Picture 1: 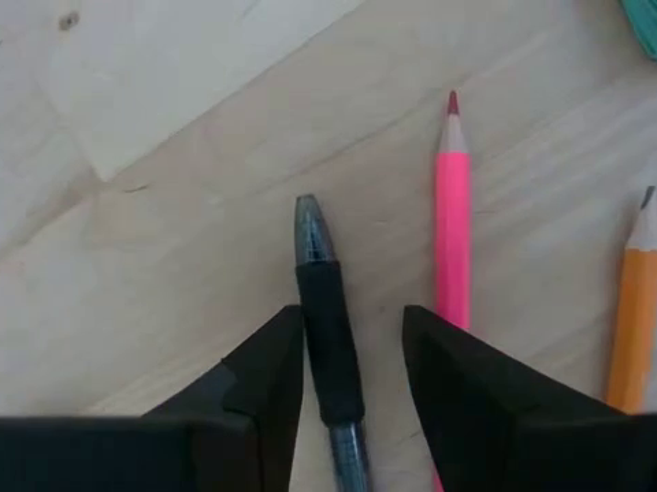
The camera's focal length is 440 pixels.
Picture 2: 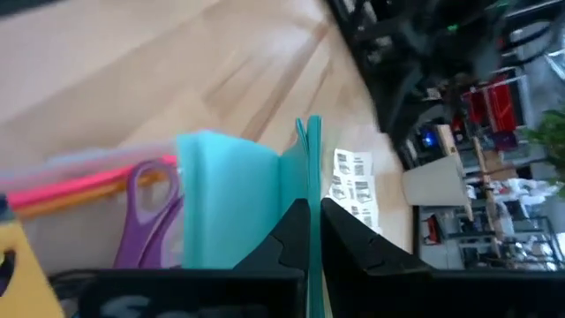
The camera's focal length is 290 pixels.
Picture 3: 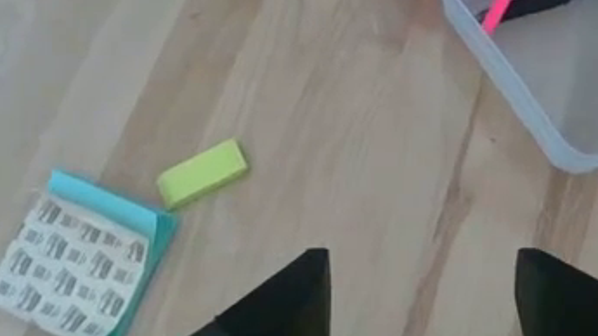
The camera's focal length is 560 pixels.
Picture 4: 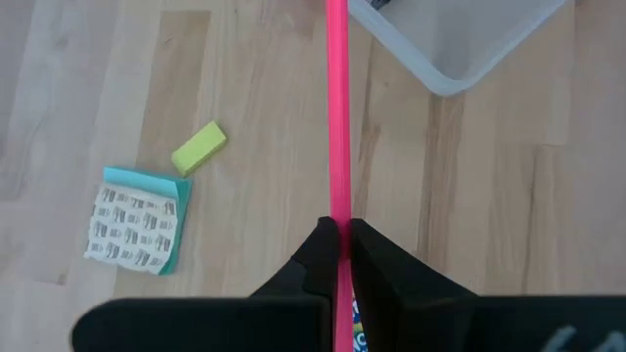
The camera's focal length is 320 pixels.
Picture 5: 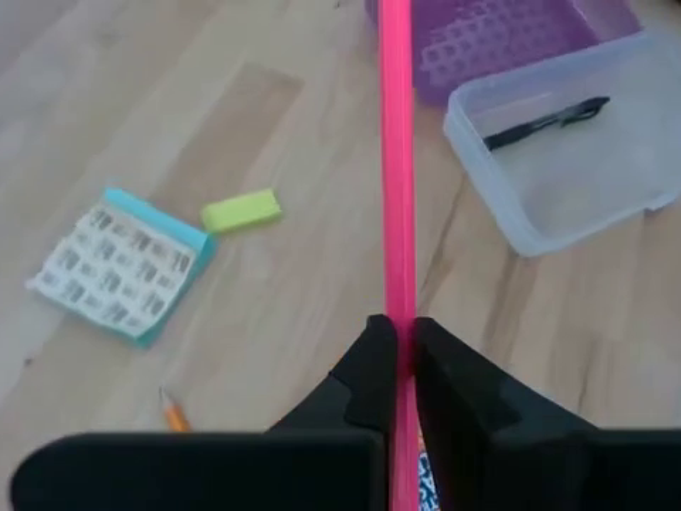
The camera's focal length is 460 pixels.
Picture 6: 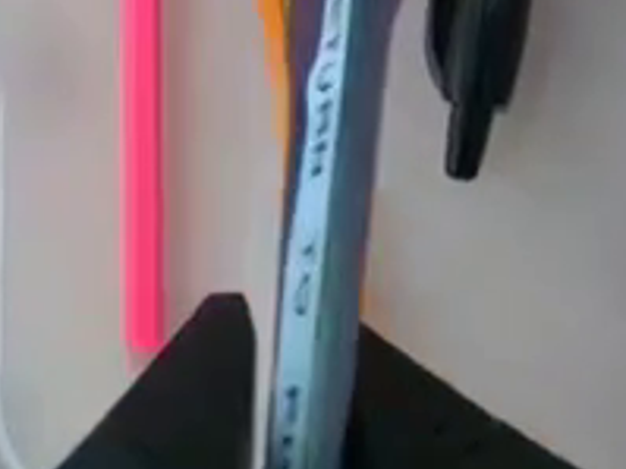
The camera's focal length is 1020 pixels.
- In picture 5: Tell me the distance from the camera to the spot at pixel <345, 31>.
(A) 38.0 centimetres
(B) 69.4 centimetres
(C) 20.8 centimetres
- (A)
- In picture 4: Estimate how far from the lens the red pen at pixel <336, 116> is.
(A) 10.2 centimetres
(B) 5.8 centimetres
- (A)
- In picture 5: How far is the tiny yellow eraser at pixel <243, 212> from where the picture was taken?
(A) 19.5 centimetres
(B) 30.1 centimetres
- (B)
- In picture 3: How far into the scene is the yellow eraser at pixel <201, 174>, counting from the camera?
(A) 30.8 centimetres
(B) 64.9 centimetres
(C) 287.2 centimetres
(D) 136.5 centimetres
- (A)
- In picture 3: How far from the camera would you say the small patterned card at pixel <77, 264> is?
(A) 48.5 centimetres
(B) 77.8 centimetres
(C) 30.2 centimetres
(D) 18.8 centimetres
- (C)
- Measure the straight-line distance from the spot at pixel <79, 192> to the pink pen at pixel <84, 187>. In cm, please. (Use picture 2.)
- 0.3 centimetres
